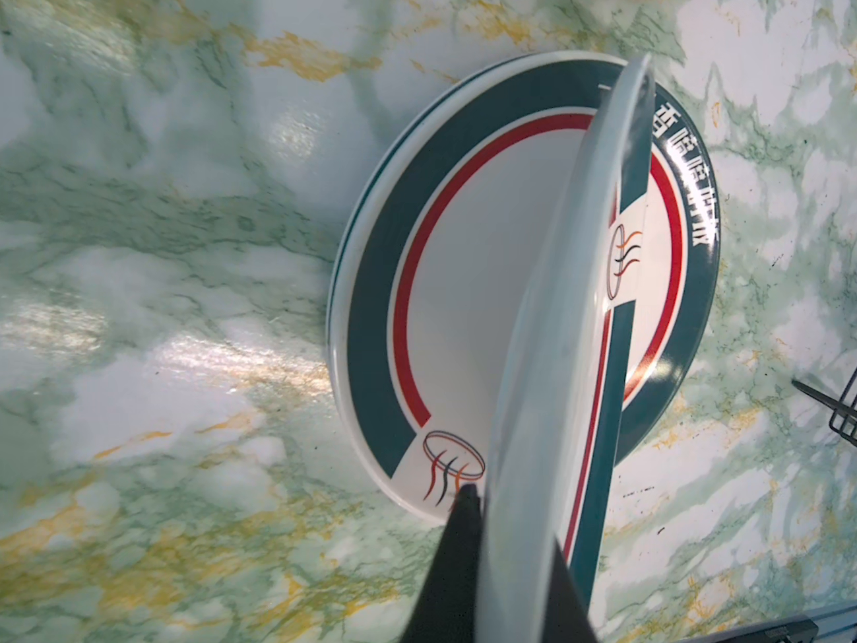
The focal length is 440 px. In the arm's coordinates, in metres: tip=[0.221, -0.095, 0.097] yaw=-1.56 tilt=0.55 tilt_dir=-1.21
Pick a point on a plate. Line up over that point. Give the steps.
Plate: at (416, 326)
Spot straight below the gripper: (391, 368)
Gap right in the image: about 0.011 m
Gap up in the image: about 0.011 m
Image right, in the arm's axes = (cos(yaw), sin(yaw)) = (cos(-1.56), sin(-1.56)) = (0.011, -1.000)
Image up, in the arm's axes = (-sin(yaw), cos(yaw)) = (1.000, 0.011)
Move = gap right * image right + gap up * image up = 0.011 * (0.011, -1.000) + 0.011 * (1.000, 0.011) = (0.011, -0.011) m
Target = tip + move = (0.221, -0.095) + (0.011, -0.011) = (0.232, -0.106) m
Distance to move = sqrt(0.011^2 + (-0.011)^2) = 0.016 m
Lined up before moving (within 0.02 m)? 0.016 < 0.02, so yes
